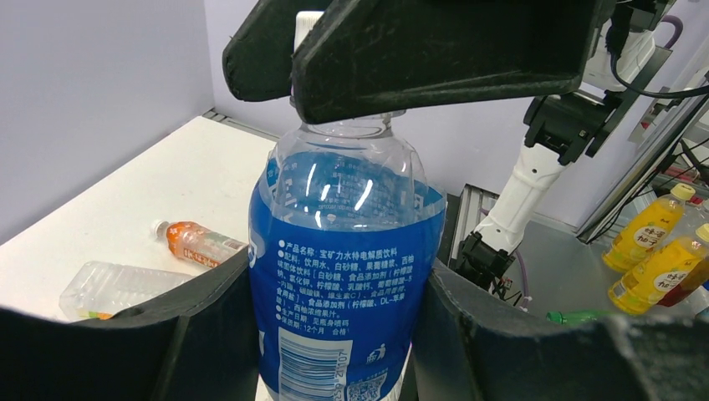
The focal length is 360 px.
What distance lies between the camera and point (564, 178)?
82.5 cm

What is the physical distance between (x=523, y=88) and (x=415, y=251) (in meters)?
0.05

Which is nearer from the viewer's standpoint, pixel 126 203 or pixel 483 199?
pixel 126 203

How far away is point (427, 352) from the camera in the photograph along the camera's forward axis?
10.2 centimetres

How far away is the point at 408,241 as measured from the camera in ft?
0.30

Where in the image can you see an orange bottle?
(196, 242)

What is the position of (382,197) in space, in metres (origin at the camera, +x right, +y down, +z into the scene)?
(0.007, -0.002, 0.090)

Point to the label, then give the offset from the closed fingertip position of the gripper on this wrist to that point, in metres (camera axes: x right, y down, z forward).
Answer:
[347,276], offset (0.004, 0.001, -0.061)

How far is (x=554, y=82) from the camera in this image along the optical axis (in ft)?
0.32

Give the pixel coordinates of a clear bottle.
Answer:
(117, 288)

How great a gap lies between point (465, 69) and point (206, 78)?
1028 millimetres

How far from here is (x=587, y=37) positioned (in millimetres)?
91

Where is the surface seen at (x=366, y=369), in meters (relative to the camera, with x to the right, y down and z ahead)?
(0.004, 0.048, 0.104)

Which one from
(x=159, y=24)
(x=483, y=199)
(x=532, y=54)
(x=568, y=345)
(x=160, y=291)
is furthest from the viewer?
(x=483, y=199)

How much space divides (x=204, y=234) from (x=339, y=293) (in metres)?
0.59

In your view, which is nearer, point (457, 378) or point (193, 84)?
point (457, 378)

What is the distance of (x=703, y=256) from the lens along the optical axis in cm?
60.4

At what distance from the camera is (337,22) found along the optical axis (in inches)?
2.72

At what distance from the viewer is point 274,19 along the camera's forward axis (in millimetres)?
98

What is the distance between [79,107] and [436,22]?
2.579ft
